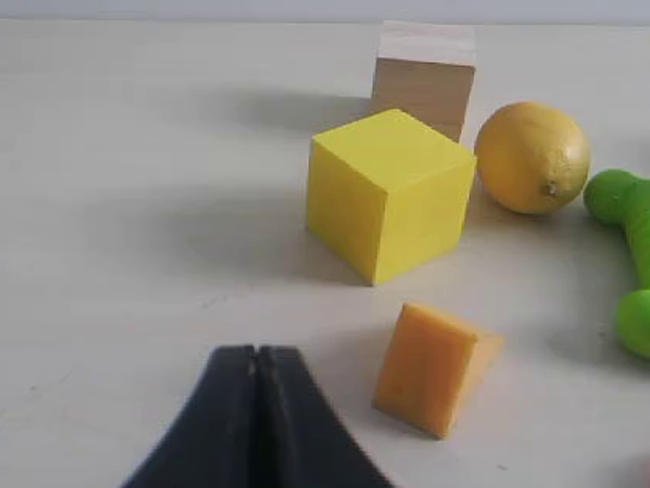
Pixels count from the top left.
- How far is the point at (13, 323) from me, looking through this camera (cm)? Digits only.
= 35.6
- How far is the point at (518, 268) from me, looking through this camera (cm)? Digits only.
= 41.3
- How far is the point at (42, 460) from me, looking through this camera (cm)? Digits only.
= 30.1
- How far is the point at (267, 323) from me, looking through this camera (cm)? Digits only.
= 36.8
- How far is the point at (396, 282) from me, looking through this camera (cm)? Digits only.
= 39.8
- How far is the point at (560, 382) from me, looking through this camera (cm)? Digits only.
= 35.5
